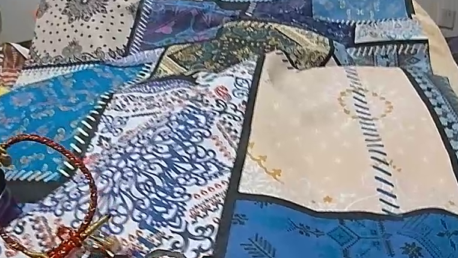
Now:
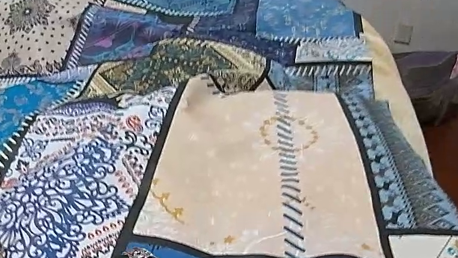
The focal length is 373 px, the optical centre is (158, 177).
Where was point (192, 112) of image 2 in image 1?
[273, 84]
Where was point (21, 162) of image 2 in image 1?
[102, 137]
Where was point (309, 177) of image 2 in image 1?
[391, 142]
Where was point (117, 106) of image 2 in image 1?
[195, 82]
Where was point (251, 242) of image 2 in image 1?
[349, 202]
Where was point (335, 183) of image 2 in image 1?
[416, 146]
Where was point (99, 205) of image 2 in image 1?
[199, 168]
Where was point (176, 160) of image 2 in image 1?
[265, 127]
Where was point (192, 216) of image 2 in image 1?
[289, 177]
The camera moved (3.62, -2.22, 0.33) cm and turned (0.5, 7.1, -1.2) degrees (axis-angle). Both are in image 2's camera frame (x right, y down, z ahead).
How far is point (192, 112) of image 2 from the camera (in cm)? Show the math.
Match in image 1: (273, 84)
Lens distortion: too large to triangulate
Depth ≈ 32.3 cm
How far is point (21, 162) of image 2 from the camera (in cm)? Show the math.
Match in image 1: (102, 137)
Lens distortion: too large to triangulate
Depth ≈ 34.8 cm
